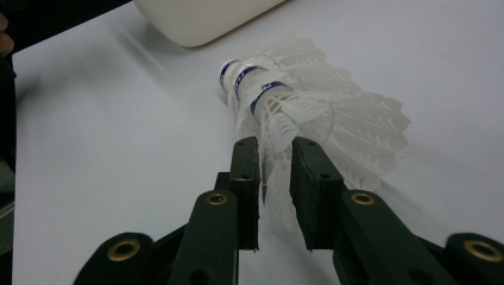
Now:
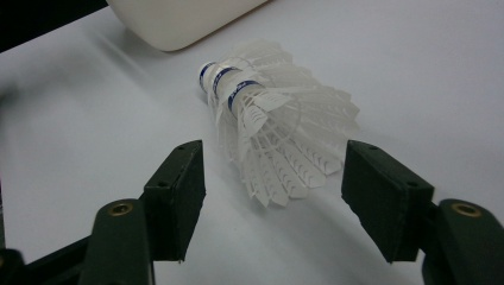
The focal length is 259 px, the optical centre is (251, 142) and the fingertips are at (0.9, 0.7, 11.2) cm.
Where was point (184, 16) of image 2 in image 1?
[207, 10]
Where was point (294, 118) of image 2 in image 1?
[325, 125]
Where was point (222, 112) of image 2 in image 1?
[244, 117]
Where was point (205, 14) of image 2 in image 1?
[228, 9]
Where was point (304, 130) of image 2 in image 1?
[337, 140]
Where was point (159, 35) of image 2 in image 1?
[180, 30]
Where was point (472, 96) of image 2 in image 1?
out of view
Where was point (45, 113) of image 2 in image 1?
[64, 108]
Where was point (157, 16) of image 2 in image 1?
[178, 9]
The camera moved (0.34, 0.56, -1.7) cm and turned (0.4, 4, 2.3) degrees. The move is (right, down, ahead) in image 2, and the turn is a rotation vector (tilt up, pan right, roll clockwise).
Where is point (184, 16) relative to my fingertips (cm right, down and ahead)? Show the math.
In image 1: (207, 10)
Lens distortion: small
Corrected for the turn = (207, 10) rotated by (-0.4, -4, -2.3) degrees = (183, 13)
Parallax in y = 13 - 16 = -3 px, too small to triangulate
Depth by eye ≈ 24.7 cm
Right of the camera = (x - centre x) × depth / focal length = (184 - 251) × 24.7 / 259 = -6.4 cm
Down from the camera = (y - centre y) × depth / focal length = (16 - 142) × 24.7 / 259 = -12.0 cm
Offset = (right, down, depth) - fingertips = (-6.4, -12.0, 24.7) - (0.9, 0.7, 11.2) = (-7.3, -12.7, 13.5) cm
Is that point where the fingertips would close? no
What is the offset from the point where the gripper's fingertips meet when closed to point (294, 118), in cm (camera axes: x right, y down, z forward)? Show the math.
In image 1: (325, 125)
Lens distortion: small
Corrected for the turn = (325, 125) rotated by (-0.4, -4, -2.3) degrees = (305, 125)
Parallax in x = 305 - 294 = 11 px
Pixels from centre = 305 - 251 = 54 px
Depth = (focal length × move right - pixels from centre × move ahead) / parallax = (259 × 0.34 - 54 × (-1.7)) / 11 = (88.06 - (-91.8)) / 11 = 179.86 / 11 = 16.4 cm
Right of the camera = (x - centre x) × depth / focal length = (294 - 251) × 16.4 / 259 = 2.7 cm
Down from the camera = (y - centre y) × depth / focal length = (118 - 142) × 16.4 / 259 = -1.5 cm
Offset = (right, down, depth) - fingertips = (2.7, -1.5, 16.4) - (0.9, 0.7, 11.2) = (1.8, -2.2, 5.2) cm
Is that point where the fingertips would close? no
